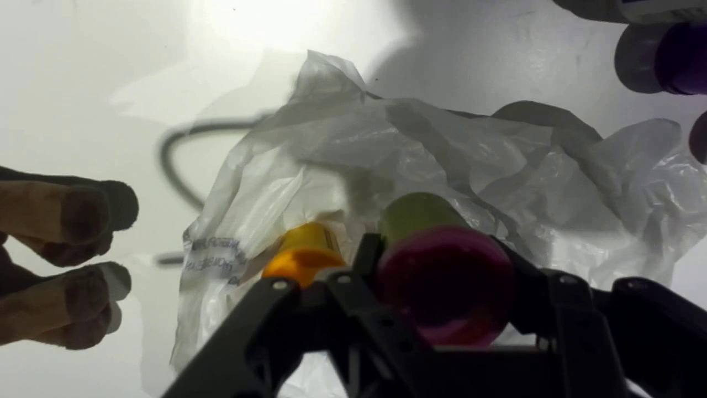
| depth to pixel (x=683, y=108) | 10 inches |
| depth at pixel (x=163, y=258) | 10 inches |
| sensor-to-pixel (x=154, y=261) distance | 10 inches |
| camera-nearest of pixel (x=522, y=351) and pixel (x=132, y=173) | pixel (x=522, y=351) |
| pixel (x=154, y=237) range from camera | 10 inches |
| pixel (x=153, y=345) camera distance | 11 inches |
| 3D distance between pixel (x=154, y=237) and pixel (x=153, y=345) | 3 inches |
